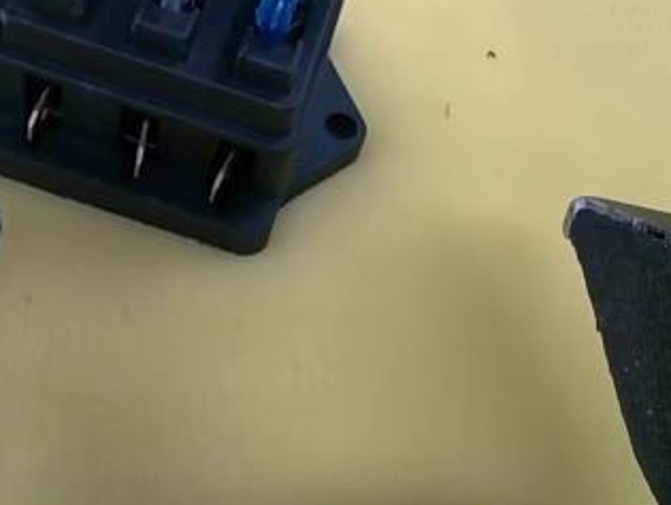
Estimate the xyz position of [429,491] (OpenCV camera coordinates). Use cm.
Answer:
(1.1, 3.0, 11.2)

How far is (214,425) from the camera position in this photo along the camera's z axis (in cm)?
11.1

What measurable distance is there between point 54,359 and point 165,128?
0.04 m

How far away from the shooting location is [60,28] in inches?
4.12

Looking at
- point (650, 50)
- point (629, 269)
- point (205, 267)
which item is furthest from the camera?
point (650, 50)

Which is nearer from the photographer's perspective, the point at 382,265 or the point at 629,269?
the point at 629,269

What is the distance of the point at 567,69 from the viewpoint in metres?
0.16

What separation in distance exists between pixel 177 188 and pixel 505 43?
0.07 meters

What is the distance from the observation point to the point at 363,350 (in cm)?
12.0

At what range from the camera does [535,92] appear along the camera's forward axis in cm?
15.2

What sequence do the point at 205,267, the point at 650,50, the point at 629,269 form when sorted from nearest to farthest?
the point at 629,269
the point at 205,267
the point at 650,50

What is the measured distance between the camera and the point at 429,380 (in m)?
0.12

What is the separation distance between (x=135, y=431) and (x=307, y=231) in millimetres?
40

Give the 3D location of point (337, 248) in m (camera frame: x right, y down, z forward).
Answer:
(0.000, -0.001, 0.128)

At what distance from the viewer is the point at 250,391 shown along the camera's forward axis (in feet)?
0.38

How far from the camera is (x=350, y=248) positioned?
0.13 metres

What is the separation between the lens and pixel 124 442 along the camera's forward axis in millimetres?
107

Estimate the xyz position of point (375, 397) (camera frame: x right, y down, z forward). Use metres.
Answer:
(0.005, 0.019, 0.117)

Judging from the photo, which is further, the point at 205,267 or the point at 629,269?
the point at 205,267

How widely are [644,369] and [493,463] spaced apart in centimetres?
2.7

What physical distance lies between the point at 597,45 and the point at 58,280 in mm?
108

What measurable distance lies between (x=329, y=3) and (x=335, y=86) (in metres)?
0.03
